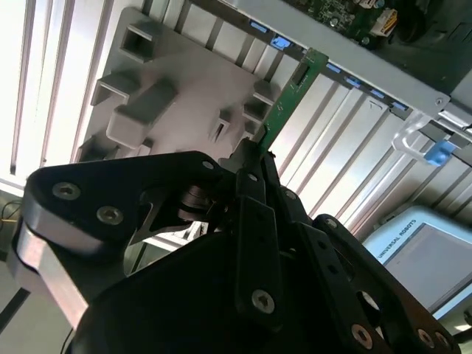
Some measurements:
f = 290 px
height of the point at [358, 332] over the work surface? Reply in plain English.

It's 0.327 m up.

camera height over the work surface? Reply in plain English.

It's 0.368 m up.

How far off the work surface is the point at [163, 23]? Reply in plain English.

Its height is 0.000 m.

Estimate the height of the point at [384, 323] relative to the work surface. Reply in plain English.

It's 0.311 m up.

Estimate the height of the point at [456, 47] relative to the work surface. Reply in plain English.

Its height is 0.131 m.

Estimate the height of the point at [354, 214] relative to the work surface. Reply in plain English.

It's 0.000 m up.

